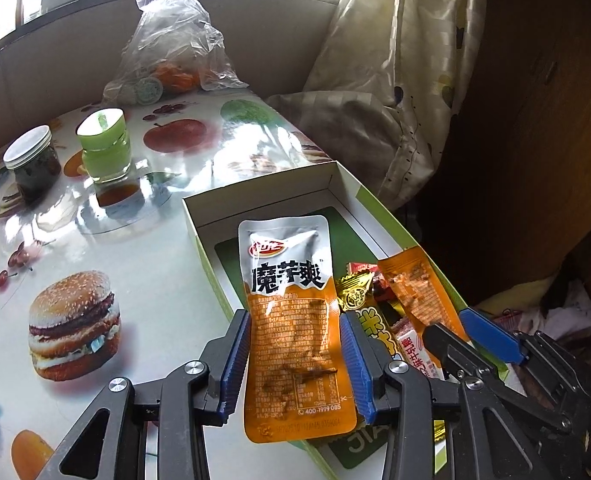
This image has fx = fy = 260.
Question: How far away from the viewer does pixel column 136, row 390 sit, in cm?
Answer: 6.3 cm

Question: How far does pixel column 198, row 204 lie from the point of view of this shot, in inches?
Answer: 7.4 in

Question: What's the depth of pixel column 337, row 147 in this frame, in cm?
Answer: 54.2 cm

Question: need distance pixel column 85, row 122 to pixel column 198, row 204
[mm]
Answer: 163 mm

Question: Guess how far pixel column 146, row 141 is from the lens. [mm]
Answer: 269 mm

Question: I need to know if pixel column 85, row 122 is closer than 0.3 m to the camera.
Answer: yep

